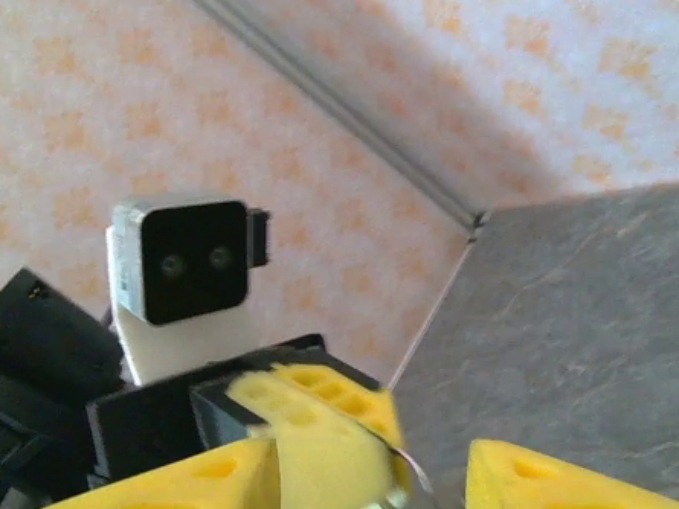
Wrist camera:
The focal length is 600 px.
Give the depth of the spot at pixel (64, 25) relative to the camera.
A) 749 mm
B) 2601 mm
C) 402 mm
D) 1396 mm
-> A
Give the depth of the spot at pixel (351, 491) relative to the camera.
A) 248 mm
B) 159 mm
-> B
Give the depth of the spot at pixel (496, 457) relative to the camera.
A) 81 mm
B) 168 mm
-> A
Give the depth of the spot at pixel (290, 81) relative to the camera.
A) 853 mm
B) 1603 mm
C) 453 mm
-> A
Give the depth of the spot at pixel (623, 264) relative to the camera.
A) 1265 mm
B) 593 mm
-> B
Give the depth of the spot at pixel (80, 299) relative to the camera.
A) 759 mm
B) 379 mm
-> A
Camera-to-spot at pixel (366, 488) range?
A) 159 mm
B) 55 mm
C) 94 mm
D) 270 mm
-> A
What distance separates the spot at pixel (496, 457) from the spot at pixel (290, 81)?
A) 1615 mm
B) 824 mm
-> B
